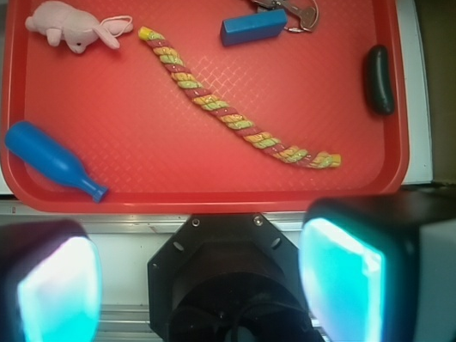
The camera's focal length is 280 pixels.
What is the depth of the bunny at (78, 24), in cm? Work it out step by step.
Real size: about 4.1 cm
Edge pixels: (73, 51), (82, 10)
Size in the image = sqrt((82 - 73)^2 + (51 - 10)^2) = 42 px
Depth = focal length * real size / size in the image = 280 * 4.1 / 42 = 27.3 cm
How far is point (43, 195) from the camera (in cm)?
27.4
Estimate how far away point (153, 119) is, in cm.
28.6
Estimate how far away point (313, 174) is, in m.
0.287
